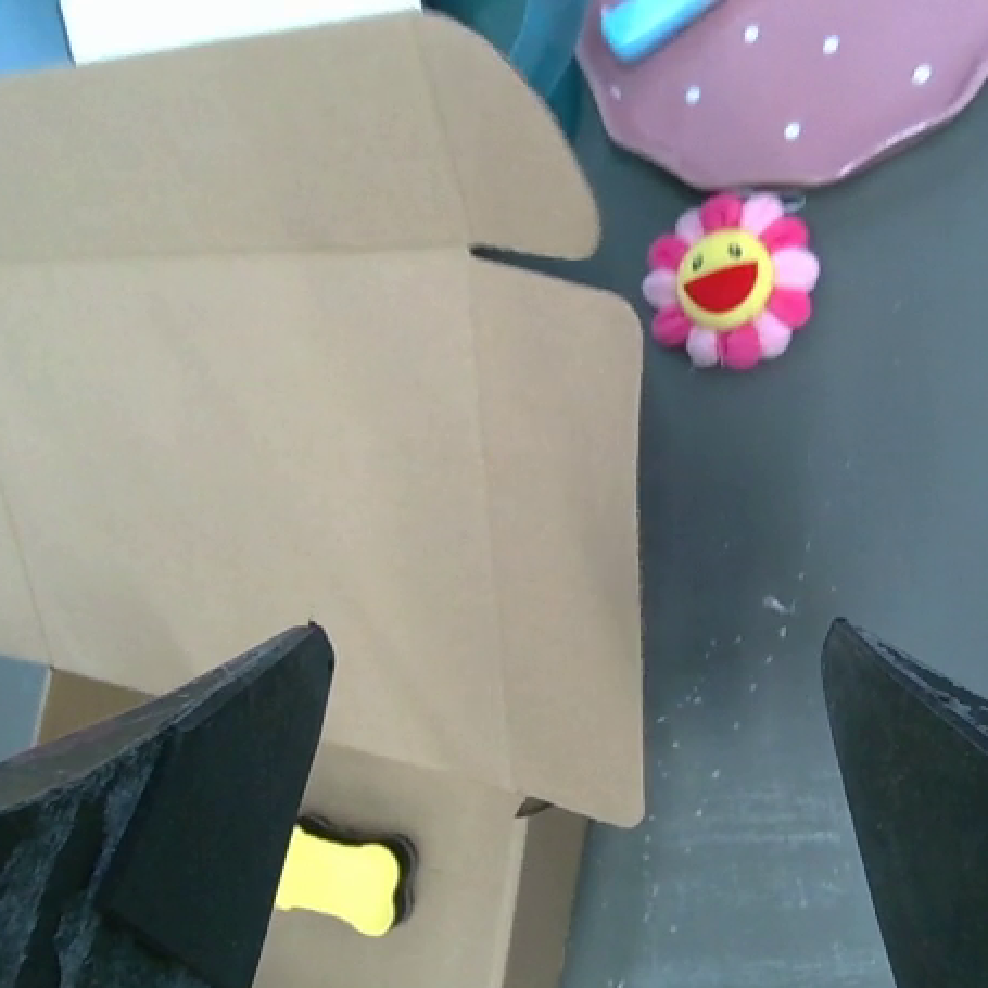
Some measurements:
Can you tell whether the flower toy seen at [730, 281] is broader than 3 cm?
yep
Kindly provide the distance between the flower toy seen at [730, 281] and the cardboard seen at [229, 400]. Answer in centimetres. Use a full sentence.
Between the flower toy seen at [730, 281] and the cardboard seen at [229, 400], the distance is 19.3 cm.
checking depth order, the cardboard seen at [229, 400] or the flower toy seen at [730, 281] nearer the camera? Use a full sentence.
For the cardboard seen at [229, 400] versus the flower toy seen at [730, 281], closer to the camera is the cardboard.
